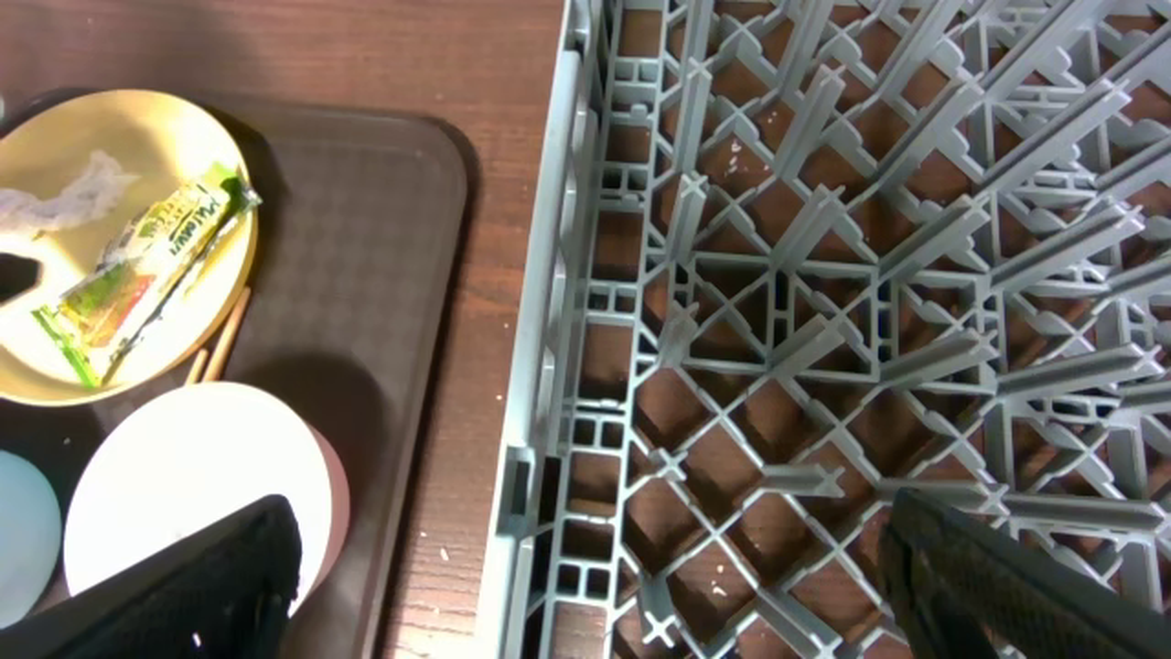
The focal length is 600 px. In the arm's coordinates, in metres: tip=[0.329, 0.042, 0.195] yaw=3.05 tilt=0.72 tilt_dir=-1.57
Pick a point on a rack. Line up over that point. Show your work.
Rack: at (826, 275)
Going straight down, the gripper lands at: (613, 516)
Gap right in the picture ≈ 0.109 m
Gap up in the picture ≈ 0.117 m
Picture right, in the arm's axes = (cos(yaw), sin(yaw)) = (cos(3.05), sin(3.05)) = (-0.996, 0.091)
Picture up, in the arm's axes = (-sin(yaw), cos(yaw)) = (-0.091, -0.996)
Move = gap right * picture right + gap up * picture up = 0.109 * (-0.996, 0.091) + 0.117 * (-0.091, -0.996) = (-0.119, -0.107) m
Target = tip + move = (0.329, 0.042) + (-0.119, -0.107) = (0.210, -0.065) m
Length of the move = sqrt((-0.119)^2 + (-0.107)^2) = 0.160 m
Lined up to begin with (within 0.02 m)? 0.160 >= 0.02, so no
